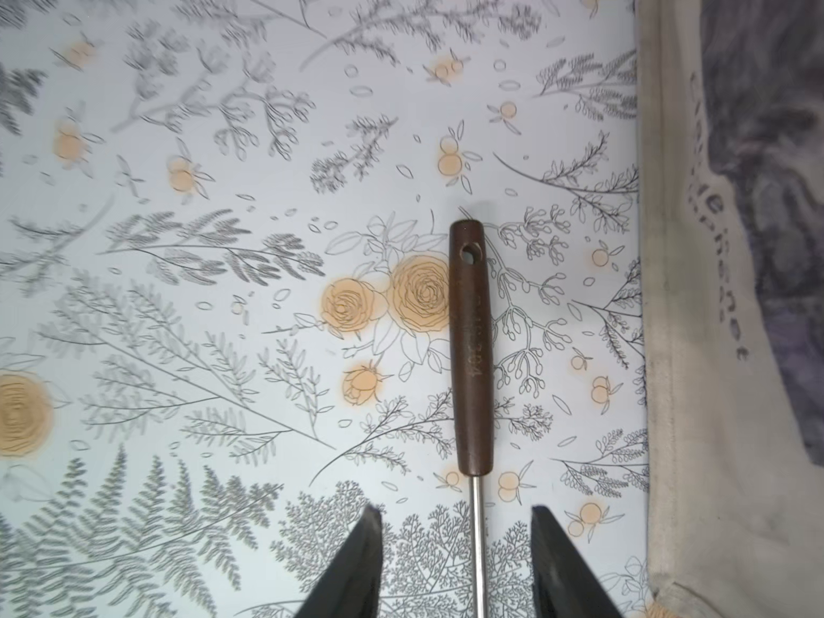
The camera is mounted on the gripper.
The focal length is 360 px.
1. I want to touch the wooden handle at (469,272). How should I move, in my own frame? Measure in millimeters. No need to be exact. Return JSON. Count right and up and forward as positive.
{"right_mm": 8, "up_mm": 30, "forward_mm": 105}
